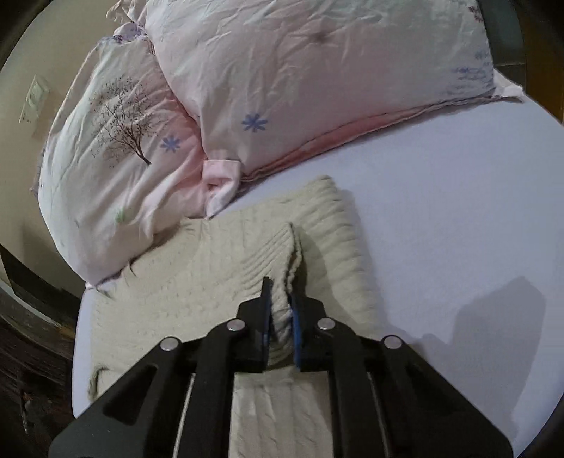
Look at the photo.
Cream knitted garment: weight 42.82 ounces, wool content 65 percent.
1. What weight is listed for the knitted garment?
42.82 ounces
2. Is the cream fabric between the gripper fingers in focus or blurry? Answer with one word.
Focus
3. Which is closest to the camera between the point at 396,140 and the point at 345,336?
The point at 345,336
4. Compared with the point at 328,51, is the point at 209,287 closer to the camera?
No
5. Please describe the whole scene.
A black two-fingered gripper is pinching up a fold of a cream knitted garment lying on a pale, smooth surface. Behind it are pale pillows with a printed pattern, and a beige surface is visible at the upper left.
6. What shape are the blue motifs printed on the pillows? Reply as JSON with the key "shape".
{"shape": "snowflake"}
7. Depth reading at the sweater at 219,268 (meters)? Round it.
0.21 meters
8. Determine whether the point at 328,163 is located at a distance greater than 0.1 meters from the camera.
Yes
